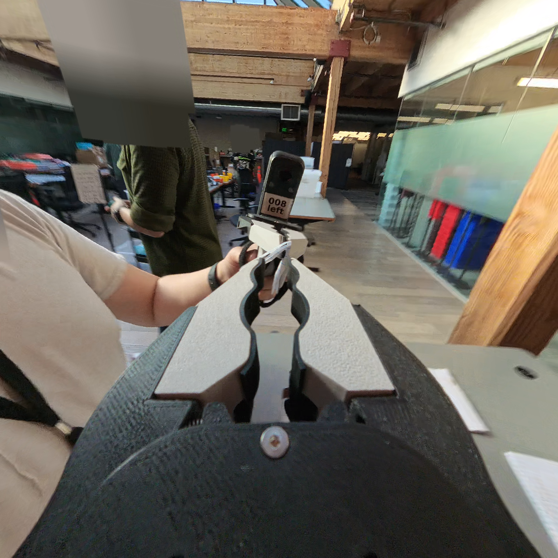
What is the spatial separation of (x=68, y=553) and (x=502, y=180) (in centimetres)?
328.3

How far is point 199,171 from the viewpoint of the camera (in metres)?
0.87

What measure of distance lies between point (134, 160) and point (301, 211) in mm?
2468

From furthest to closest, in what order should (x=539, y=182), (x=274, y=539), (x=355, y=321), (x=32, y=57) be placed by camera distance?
(x=32, y=57) > (x=539, y=182) > (x=355, y=321) > (x=274, y=539)

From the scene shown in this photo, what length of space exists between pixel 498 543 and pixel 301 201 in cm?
371.5

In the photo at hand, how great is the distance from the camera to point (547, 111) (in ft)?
6.25

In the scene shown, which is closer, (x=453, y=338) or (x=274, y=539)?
(x=274, y=539)

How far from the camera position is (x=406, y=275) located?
3.20 metres

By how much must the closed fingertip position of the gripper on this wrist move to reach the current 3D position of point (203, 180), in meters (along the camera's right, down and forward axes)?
(-0.291, -0.367, 0.749)

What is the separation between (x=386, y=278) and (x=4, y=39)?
780.6 centimetres

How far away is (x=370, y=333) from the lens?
0.08 m

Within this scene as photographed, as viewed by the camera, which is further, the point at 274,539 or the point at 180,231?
the point at 180,231

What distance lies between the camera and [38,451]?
24.5 cm

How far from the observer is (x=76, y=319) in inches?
11.84

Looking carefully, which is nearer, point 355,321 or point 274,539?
point 274,539

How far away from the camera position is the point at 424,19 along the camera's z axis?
3.62 metres

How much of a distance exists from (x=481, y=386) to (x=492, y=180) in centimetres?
284.8

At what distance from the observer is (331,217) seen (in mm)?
2784

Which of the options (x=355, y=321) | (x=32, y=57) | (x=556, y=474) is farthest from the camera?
(x=32, y=57)

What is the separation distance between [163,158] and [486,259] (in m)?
3.60

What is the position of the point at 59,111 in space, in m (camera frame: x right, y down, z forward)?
(-4.653, -3.552, 4.954)

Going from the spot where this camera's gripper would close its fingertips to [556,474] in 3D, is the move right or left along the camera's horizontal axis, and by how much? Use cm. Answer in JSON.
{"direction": "right", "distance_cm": 41.6}

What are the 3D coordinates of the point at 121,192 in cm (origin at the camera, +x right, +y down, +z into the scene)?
(-198.7, -109.5, 295.6)

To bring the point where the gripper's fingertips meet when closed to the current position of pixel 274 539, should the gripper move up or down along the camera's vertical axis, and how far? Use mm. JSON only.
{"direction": "down", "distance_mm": 56}

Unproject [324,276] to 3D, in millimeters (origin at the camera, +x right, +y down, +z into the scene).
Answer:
(589, -32, 3051)

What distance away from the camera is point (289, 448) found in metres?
0.05

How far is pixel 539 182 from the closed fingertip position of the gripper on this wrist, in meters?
0.91
